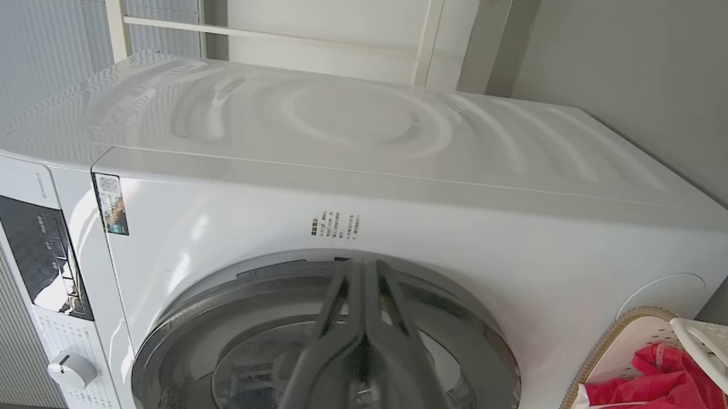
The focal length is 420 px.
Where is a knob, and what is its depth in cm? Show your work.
Position in the image: (73, 373)
Opposite edges: (56, 355), (86, 385)
Span in pixels = √((86 - 56)² + (385 - 355)²) = 42 px
Actual span ≈ 5.5 cm
Distance = focal length · actual span / span in pixels = 420 · 5.5 / 42 = 55.0 cm
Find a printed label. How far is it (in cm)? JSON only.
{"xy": [107, 182], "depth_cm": 38.8}
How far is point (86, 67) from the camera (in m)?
1.30
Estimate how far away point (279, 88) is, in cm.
69.0
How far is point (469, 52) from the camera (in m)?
1.24
